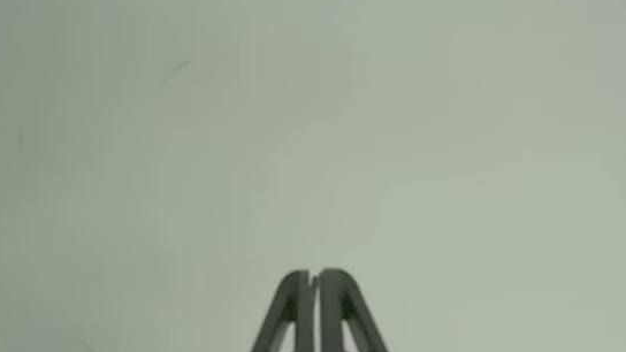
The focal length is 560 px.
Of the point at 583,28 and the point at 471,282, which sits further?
the point at 471,282

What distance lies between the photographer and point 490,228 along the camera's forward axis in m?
0.647

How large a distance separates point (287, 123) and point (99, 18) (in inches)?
8.10

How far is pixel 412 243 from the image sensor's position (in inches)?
25.72

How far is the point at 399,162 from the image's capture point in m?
0.611

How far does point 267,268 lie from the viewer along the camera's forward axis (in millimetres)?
666

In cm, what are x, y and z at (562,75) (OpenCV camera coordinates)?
(24.8, -10.0, 57.5)

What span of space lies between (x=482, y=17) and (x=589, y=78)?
0.426 feet

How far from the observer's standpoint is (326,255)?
0.658m

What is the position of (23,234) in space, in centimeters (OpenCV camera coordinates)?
(-34.1, 6.8, 64.6)

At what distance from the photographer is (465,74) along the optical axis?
1.882ft

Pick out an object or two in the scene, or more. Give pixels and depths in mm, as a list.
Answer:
- bare white wall (543, 92): 582 mm

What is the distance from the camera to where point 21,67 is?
22.29 inches

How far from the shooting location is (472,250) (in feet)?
2.160

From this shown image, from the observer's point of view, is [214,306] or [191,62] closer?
[191,62]

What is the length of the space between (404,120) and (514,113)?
0.373 feet

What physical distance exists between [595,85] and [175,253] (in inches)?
19.29
